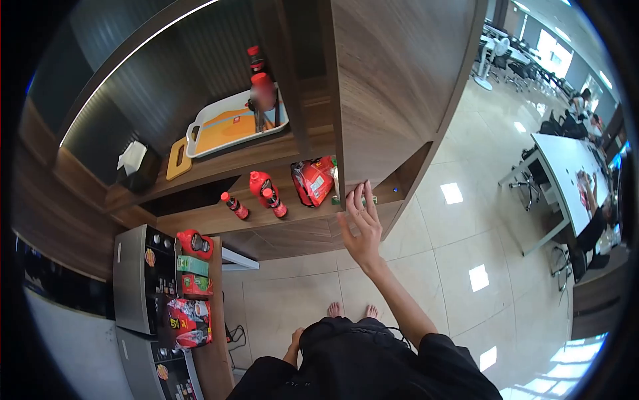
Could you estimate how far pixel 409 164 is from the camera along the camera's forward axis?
732 millimetres

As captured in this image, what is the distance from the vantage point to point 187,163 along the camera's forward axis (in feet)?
1.773

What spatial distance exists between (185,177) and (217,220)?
0.458 metres

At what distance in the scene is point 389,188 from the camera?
0.915 m

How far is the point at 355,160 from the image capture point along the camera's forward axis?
290 mm

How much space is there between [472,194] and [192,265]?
2.258 metres

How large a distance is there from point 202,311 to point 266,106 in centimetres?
85.6

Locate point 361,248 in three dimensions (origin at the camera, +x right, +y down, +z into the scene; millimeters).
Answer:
(74, 96, 383)

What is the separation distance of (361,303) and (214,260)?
108.3 centimetres

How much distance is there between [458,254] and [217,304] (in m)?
1.745

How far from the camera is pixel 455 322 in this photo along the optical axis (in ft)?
3.886

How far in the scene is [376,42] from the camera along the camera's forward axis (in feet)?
0.468

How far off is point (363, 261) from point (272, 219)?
0.630 metres

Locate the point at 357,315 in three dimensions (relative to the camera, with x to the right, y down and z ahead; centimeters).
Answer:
(24.7, 85.7, 131.1)

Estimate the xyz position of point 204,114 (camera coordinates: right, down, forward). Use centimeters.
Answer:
(-46.8, -33.1, 65.4)

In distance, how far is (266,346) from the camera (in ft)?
4.275

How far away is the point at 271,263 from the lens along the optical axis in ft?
5.320

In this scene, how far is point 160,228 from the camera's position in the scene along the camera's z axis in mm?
950
